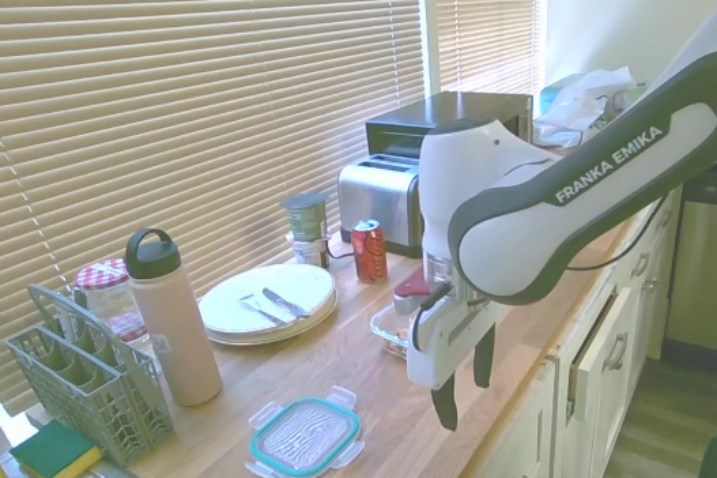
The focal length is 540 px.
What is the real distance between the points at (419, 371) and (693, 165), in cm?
31.6
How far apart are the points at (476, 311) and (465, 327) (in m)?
0.031
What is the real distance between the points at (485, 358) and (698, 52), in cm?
43.3
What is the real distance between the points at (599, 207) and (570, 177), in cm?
2.9
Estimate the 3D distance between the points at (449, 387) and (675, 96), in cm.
37.5
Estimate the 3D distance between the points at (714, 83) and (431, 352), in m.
0.329
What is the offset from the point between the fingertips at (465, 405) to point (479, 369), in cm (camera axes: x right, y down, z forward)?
1.9, -4.0, 2.0
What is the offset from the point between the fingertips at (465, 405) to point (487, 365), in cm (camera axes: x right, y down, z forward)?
2.8, -4.7, 1.0
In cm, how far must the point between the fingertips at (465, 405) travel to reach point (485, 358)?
6.2
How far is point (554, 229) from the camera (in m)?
0.392
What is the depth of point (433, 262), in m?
0.549
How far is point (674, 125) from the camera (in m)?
0.344
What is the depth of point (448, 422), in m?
0.624
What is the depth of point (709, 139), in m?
0.340
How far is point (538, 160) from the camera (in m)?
0.488
